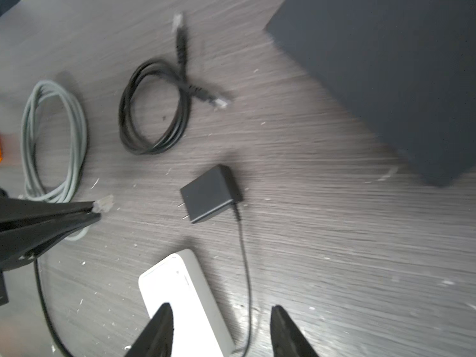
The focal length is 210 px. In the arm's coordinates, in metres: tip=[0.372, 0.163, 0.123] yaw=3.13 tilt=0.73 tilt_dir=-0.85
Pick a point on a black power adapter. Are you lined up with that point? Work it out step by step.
Black power adapter: at (210, 194)
Spot straight below the gripper: (282, 260)
Gap right in the picture ≈ -0.056 m
Gap up in the picture ≈ 0.054 m
Picture right, in the arm's axes = (cos(yaw), sin(yaw)) = (cos(3.13), sin(3.13)) = (-1.000, 0.012)
Picture up, in the arm's axes = (-sin(yaw), cos(yaw)) = (-0.012, -1.000)
Move = gap right * picture right + gap up * picture up = -0.056 * (-1.000, 0.012) + 0.054 * (-0.012, -1.000) = (0.055, -0.055) m
Goal = tip + move = (0.372, 0.163) + (0.055, -0.055) = (0.427, 0.108) m
Distance to move = sqrt(0.055^2 + (-0.055)^2) = 0.078 m
Lined up (within 0.02 m)? 0.078 >= 0.02, so no
